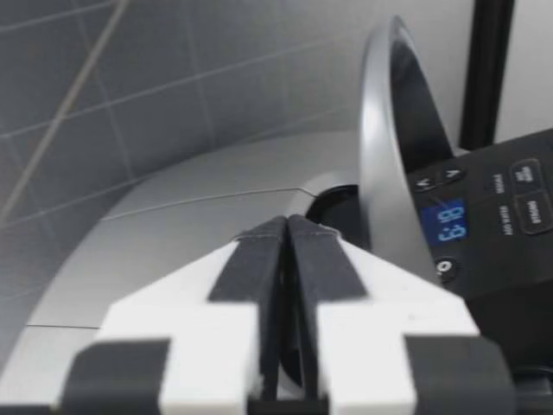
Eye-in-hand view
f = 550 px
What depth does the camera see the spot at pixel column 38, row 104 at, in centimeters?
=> about 27 centimeters
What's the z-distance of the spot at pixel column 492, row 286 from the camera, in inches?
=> about 7 inches
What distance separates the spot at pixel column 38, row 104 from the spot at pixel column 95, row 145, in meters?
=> about 0.04 meters
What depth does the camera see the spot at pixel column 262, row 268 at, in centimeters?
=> about 8 centimeters
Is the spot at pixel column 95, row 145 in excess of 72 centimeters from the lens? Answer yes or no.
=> no
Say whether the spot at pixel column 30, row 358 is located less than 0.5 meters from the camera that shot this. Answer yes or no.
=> yes
